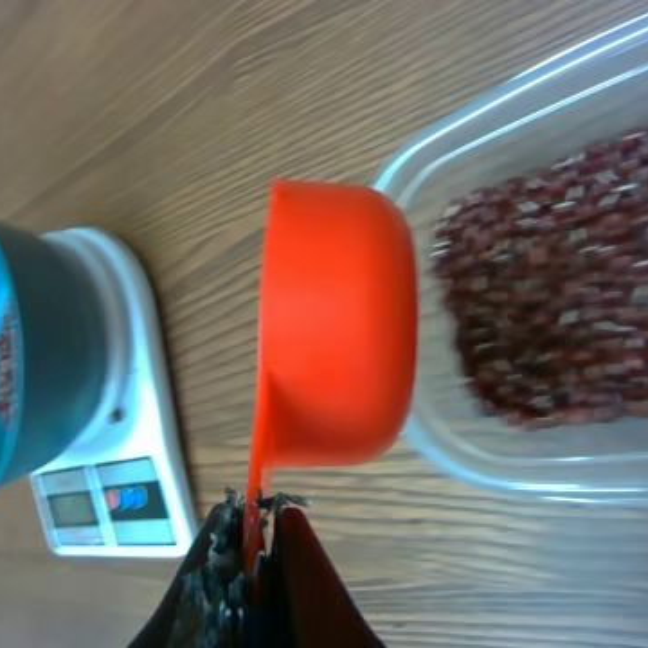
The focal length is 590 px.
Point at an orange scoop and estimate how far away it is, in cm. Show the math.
Location: (339, 270)
Endpoints: (258, 374), (411, 384)
Size in the image = √((411 − 258)² + (384 − 374)²) = 153 px
Physical size ≈ 2.8 cm
Depth = focal length × physical size / size in the image = 590 × 2.8 / 153 = 10.8 cm
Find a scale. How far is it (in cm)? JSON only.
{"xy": [110, 488], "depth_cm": 37.8}
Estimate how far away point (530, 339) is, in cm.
20.1
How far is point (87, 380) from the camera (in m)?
0.33
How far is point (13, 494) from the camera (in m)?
0.50
